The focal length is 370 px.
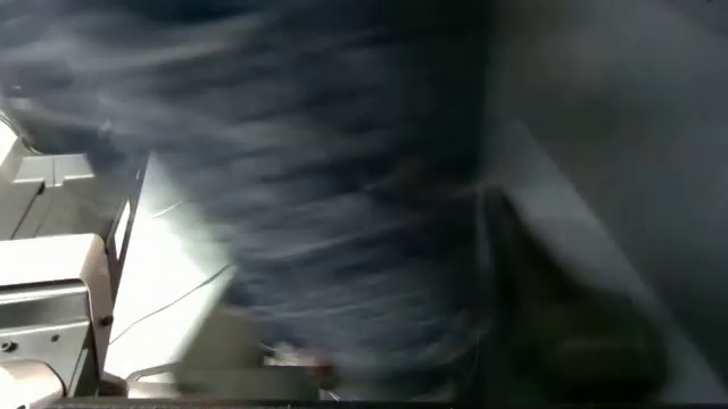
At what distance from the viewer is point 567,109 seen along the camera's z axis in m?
0.237

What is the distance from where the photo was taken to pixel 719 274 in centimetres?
15.9

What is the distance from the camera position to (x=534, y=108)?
0.243 m

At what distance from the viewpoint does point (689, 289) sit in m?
0.158

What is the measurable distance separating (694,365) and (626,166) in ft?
0.339

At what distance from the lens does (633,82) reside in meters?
0.241

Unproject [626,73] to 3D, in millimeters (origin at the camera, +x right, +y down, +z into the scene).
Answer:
(179, -88, 248)

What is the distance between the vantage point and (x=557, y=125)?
23.1 centimetres

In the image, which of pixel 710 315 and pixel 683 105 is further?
pixel 683 105

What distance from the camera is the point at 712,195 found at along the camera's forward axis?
0.181m

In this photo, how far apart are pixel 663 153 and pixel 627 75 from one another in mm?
74

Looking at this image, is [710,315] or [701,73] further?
[701,73]

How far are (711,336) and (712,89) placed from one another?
0.543 feet

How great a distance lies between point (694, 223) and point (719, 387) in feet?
0.245

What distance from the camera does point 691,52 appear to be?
9.81 inches

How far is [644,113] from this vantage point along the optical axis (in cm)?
22.3

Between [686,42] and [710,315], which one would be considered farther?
[686,42]

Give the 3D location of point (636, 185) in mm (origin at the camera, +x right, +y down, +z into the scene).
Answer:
(144, -9, 193)

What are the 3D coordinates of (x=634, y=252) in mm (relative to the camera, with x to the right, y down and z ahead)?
(128, 24, 172)

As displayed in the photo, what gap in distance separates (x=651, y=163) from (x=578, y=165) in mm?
36
